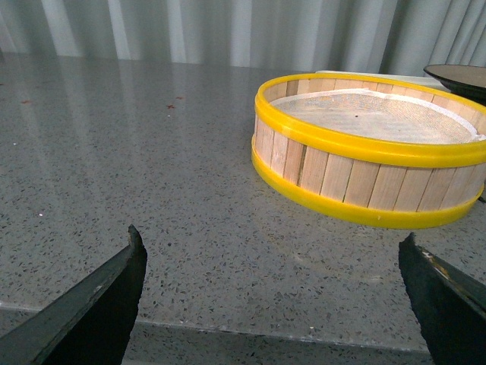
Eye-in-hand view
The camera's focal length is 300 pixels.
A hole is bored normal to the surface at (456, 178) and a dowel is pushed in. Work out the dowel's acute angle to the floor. 1°
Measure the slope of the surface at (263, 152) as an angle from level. 88°
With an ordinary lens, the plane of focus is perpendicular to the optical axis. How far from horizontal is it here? 60°
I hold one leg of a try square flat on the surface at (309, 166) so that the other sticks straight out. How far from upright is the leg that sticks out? 89°
